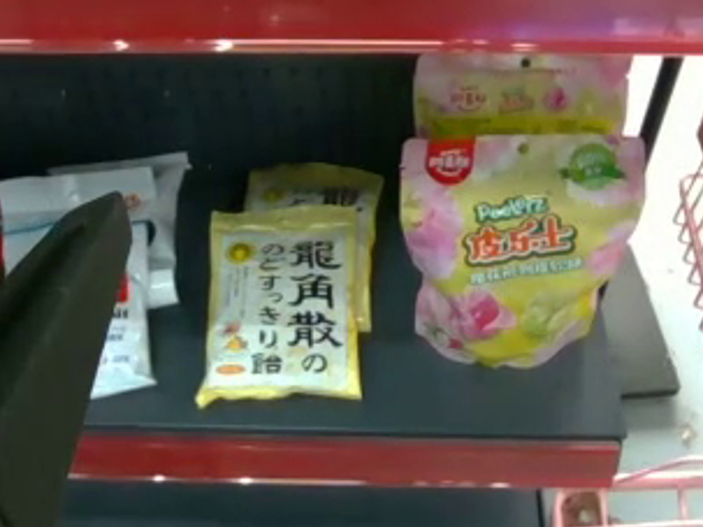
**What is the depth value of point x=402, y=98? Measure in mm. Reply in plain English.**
Roughly 699mm from the viewpoint.

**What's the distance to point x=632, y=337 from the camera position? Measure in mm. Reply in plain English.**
The depth is 1139mm.

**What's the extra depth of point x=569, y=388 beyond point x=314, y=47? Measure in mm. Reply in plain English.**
341mm more distance.

